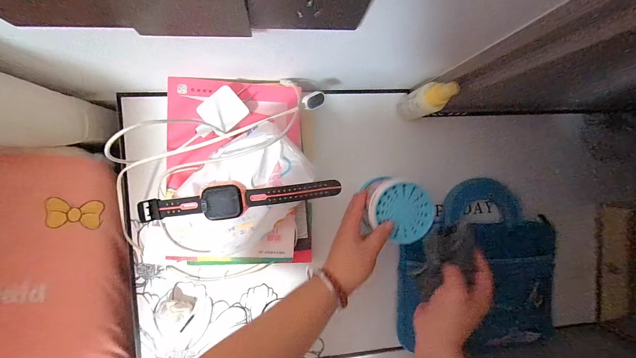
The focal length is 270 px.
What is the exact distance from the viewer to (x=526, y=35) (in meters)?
0.26

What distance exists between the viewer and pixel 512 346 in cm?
42.5

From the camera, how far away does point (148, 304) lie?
0.41 m

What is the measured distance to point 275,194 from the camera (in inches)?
12.37

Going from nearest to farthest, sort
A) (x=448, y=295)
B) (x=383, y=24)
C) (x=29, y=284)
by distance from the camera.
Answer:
(x=448, y=295)
(x=383, y=24)
(x=29, y=284)

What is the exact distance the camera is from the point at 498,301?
46.1 cm

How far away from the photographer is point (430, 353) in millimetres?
305

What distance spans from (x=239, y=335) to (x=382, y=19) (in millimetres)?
412

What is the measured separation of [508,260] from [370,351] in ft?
0.98

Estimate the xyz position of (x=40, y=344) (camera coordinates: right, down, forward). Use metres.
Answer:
(-0.460, 0.274, 0.447)

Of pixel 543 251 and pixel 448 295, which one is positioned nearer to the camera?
pixel 448 295

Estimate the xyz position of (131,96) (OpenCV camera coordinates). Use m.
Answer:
(-0.286, -0.126, 0.413)

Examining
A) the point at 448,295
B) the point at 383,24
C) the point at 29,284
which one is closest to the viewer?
the point at 448,295

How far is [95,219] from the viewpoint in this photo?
41.3 centimetres

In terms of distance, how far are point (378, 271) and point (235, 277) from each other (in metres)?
0.28

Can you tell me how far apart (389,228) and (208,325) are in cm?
32.3

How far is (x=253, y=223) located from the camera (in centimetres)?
31.8

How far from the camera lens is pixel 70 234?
1.556ft

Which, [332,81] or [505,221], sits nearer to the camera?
[332,81]

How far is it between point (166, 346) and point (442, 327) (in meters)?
0.40

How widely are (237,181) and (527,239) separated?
50.1 cm

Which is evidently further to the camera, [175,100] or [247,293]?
[247,293]

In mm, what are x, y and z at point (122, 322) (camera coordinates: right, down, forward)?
(-321, 235, 444)
